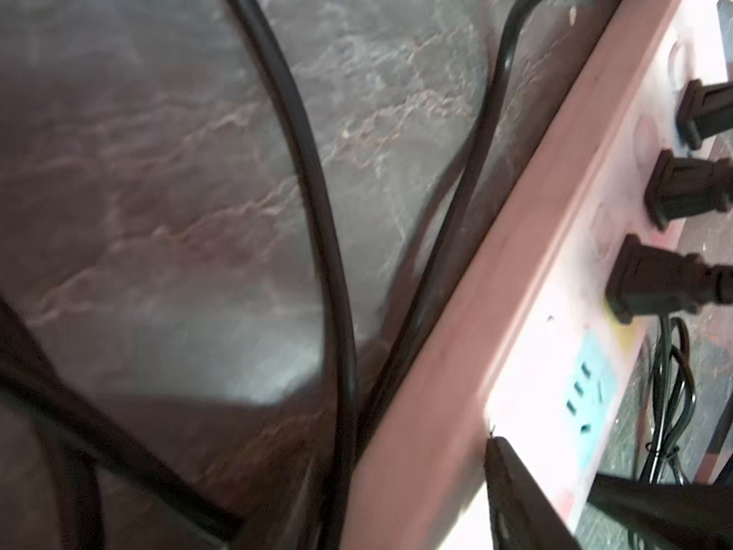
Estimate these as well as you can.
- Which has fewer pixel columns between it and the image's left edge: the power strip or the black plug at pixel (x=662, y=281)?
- The power strip
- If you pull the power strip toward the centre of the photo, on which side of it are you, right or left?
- Left
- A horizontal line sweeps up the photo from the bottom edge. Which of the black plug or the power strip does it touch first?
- The power strip
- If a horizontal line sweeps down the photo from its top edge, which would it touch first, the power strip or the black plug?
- The black plug
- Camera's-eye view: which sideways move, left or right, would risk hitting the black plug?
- Right
